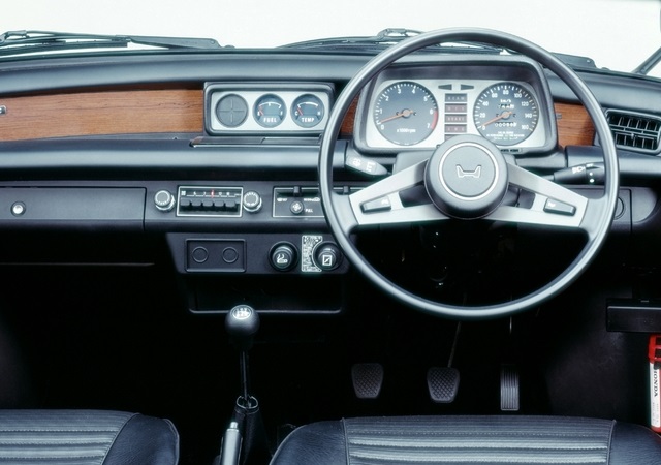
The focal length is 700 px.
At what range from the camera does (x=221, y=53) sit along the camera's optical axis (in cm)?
150

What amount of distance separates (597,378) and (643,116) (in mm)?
776

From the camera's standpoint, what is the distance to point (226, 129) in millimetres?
1453

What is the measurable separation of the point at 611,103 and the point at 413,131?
1.40 ft

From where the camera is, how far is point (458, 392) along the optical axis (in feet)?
6.33

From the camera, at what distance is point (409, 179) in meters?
1.17

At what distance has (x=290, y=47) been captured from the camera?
1603 millimetres

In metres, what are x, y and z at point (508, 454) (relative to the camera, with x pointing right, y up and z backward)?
(0.30, -0.38, -1.19)

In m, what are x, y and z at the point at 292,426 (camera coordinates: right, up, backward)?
(-0.10, -0.53, -1.90)

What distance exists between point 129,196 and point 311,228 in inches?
15.1

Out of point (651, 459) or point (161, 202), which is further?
point (161, 202)

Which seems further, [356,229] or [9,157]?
[9,157]

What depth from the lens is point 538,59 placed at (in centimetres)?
114

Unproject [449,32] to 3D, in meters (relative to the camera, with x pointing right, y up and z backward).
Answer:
(0.19, 0.32, -1.12)

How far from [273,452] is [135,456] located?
2.17ft

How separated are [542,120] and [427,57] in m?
0.27

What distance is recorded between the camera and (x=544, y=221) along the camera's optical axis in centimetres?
116

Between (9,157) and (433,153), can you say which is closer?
(433,153)

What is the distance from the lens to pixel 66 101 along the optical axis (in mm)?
1487

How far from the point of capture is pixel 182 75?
1.46m

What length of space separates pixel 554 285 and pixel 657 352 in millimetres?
804
